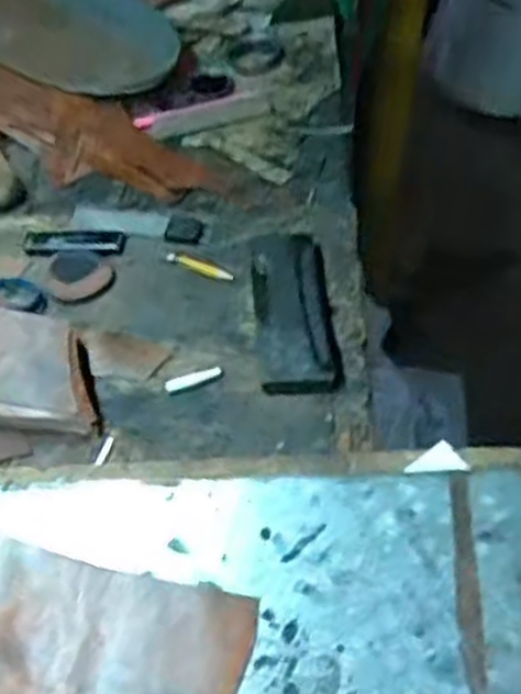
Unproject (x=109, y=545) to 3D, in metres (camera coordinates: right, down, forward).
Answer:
(-0.093, 0.122, 0.527)

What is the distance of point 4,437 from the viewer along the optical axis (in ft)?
2.02

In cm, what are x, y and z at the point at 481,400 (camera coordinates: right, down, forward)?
(45.2, 11.0, 180.8)

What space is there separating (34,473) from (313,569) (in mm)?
198

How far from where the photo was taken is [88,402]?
0.61m

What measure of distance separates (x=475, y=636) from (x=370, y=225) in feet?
4.30

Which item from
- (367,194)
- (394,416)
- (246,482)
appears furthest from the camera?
(367,194)

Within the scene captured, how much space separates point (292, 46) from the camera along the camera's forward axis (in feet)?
3.03

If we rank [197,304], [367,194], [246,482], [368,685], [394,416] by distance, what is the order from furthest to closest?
[367,194]
[394,416]
[197,304]
[246,482]
[368,685]

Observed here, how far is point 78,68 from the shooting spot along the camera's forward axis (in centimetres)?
84.9

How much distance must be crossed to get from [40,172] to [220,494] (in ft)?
1.33

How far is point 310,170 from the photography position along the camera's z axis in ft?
2.61

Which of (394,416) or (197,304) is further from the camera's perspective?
(394,416)

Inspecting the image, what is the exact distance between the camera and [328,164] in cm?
80.9

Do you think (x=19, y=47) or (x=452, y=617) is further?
(x=19, y=47)

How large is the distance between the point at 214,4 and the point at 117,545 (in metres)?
0.66

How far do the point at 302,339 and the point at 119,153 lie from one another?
0.29 metres

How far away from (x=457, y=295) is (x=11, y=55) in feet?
3.67

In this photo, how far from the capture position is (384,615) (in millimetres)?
483

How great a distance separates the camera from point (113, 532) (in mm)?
533

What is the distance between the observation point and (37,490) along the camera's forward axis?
555mm

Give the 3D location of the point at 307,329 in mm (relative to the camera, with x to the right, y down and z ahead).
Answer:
(34, -12, 648)

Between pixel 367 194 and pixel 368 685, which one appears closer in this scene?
pixel 368 685
